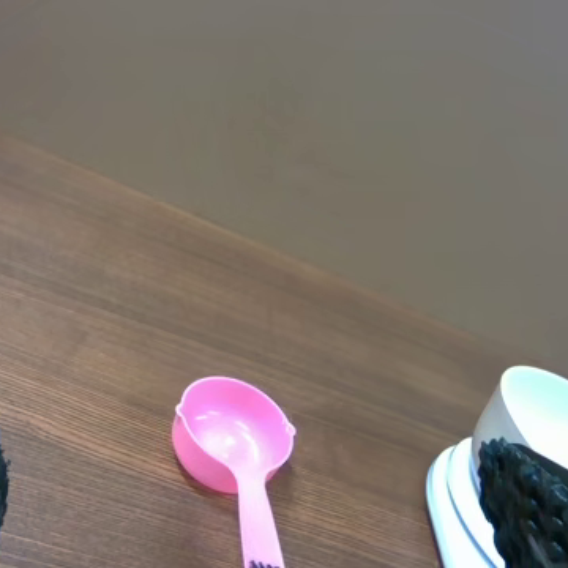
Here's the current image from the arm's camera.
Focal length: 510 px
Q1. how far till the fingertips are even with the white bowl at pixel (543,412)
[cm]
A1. 23.7 cm

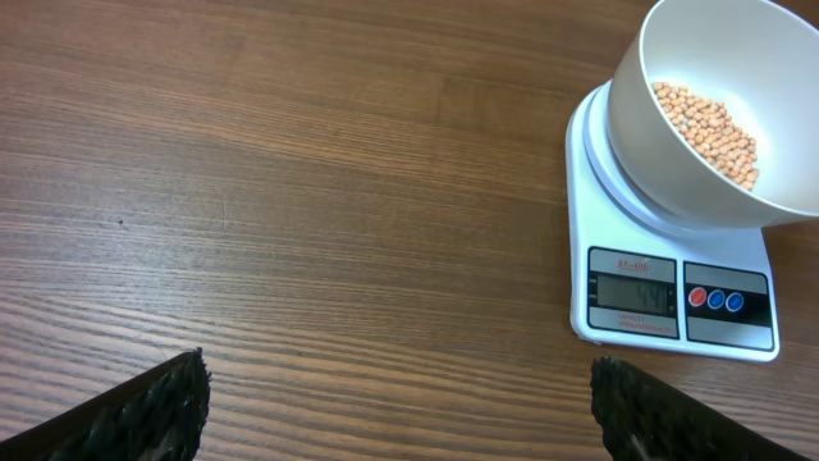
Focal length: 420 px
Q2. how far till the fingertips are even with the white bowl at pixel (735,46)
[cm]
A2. 26.0 cm

